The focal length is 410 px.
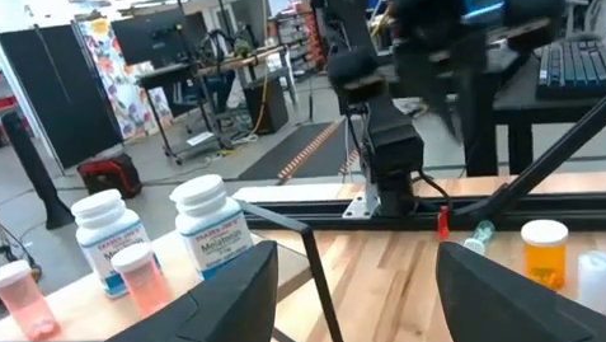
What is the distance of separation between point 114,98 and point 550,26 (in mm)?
5261

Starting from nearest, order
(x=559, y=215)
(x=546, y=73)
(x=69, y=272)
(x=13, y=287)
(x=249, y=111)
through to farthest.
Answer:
(x=13, y=287) < (x=559, y=215) < (x=546, y=73) < (x=69, y=272) < (x=249, y=111)

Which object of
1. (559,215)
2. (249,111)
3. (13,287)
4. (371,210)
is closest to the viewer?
(13,287)

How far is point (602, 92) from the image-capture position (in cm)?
74.3

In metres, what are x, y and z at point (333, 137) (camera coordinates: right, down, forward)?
(0.279, -0.296, 3.737)

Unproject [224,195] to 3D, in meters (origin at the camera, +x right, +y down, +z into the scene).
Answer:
(-0.062, 0.019, 0.328)

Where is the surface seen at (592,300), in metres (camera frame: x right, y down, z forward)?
(0.279, 0.125, 0.376)

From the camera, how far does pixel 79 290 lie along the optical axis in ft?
1.266

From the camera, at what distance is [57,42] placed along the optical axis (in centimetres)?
438.1

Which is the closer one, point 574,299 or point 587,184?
point 574,299

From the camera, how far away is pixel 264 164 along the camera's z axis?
11.645 ft

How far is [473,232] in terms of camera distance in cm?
56.3

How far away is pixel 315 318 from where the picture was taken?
484 mm

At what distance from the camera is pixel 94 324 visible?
1.072 feet

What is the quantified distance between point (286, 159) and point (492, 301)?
3441 mm

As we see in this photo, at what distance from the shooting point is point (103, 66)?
4842 mm

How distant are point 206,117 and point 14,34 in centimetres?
191.7

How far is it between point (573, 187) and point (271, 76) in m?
4.057

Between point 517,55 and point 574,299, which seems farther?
point 517,55

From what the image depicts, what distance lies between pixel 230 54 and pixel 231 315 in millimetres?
4756

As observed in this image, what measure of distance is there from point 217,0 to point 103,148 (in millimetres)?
2090

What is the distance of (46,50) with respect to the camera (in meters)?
4.301

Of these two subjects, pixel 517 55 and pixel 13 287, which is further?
pixel 517 55
